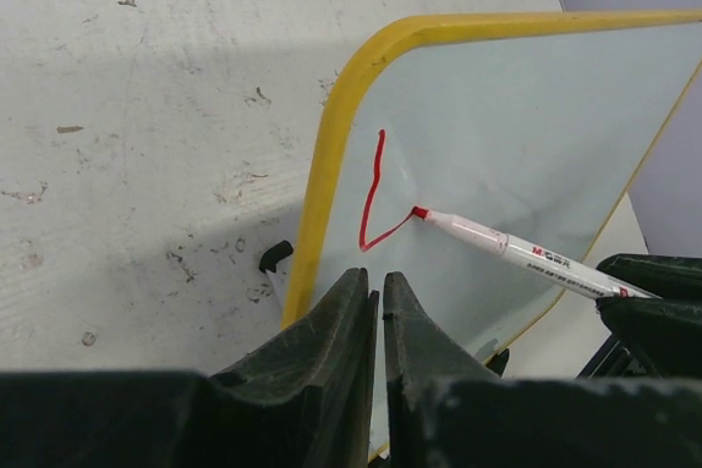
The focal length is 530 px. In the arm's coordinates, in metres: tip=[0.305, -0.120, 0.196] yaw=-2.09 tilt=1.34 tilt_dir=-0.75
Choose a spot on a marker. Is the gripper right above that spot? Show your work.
Marker: at (532, 257)
Where the gripper would land: (135, 340)
Offset right in the picture ≈ 0.062 m
Offset up in the picture ≈ 0.017 m
Picture right, in the arm's axes = (cos(yaw), sin(yaw)) = (cos(-2.09), sin(-2.09)) = (-0.496, -0.868)
Picture up, in the arm's axes = (-sin(yaw), cos(yaw)) = (0.868, -0.496)
Move = offset right × picture right + offset up × picture up = 0.062 × (-0.496, -0.868) + 0.017 × (0.868, -0.496) = (-0.016, -0.062) m
Target = tip + move = (0.305, -0.120) + (-0.016, -0.062) = (0.289, -0.182) m
Distance to move = √((-0.016)² + (-0.062)²) = 0.064 m
Lined up (within 0.02 m)? 0.064 ≥ 0.02, so no
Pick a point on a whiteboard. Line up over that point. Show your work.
Whiteboard: at (521, 119)
Where the gripper would land: (135, 340)
Offset right in the picture ≈ 0.059 m
Offset up in the picture ≈ 0.072 m
Picture right, in the arm's axes = (cos(yaw), sin(yaw)) = (cos(-2.09), sin(-2.09)) = (-0.496, -0.868)
Picture up, in the arm's axes = (-sin(yaw), cos(yaw)) = (0.868, -0.496)
Move = offset right × picture right + offset up × picture up = 0.059 × (-0.496, -0.868) + 0.072 × (0.868, -0.496) = (0.033, -0.087) m
Target = tip + move = (0.305, -0.120) + (0.033, -0.087) = (0.338, -0.207) m
Distance to move = √(0.033² + (-0.087)²) = 0.093 m
Lined up before moving (within 0.02 m)? 0.093 ≥ 0.02, so no
